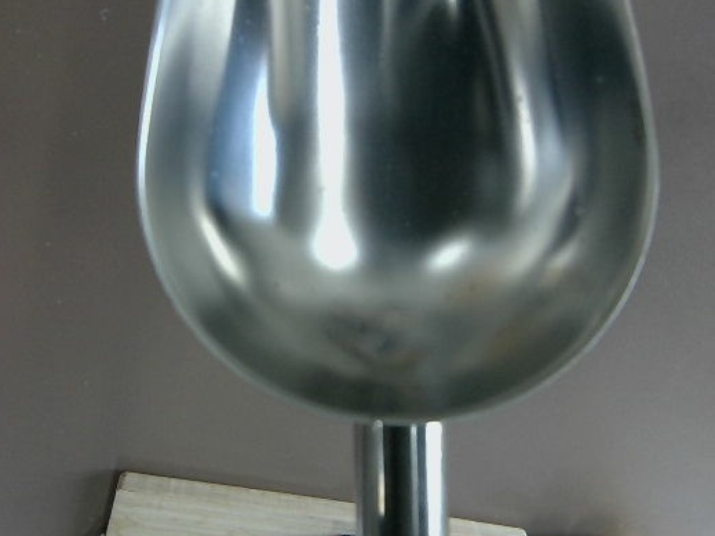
camera-to-spot at (234, 449) distance (metres) ... 0.454
camera-to-spot at (168, 499) distance (metres) ... 0.447
camera-to-spot at (189, 387) distance (metres) ... 0.420
